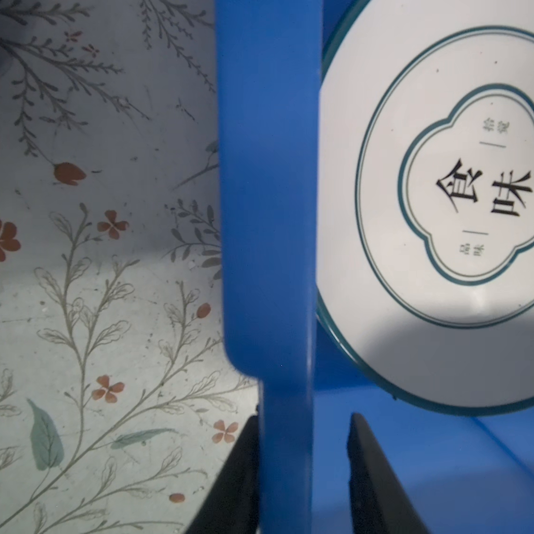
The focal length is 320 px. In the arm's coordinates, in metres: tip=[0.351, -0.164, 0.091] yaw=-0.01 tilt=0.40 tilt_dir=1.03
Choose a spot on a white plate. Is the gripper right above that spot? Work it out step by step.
White plate: at (513, 94)
Where the gripper would land: (301, 435)
Offset right in the image ≈ 0.112 m
Offset up in the image ≈ 0.112 m
Image right, in the arm's axes = (cos(yaw), sin(yaw)) = (cos(-0.01), sin(-0.01)) = (1.000, -0.010)
Image up, in the arm's axes = (-sin(yaw), cos(yaw)) = (0.010, 1.000)
Move = offset right × image right + offset up × image up = 0.112 × (1.000, -0.010) + 0.112 × (0.010, 1.000) = (0.113, 0.111) m
Goal = tip + move = (0.351, -0.164) + (0.113, 0.111) = (0.464, -0.053) m
Distance to move = √(0.113² + 0.111²) = 0.158 m
Lined up (within 0.02 m)? 0.158 ≥ 0.02, so no
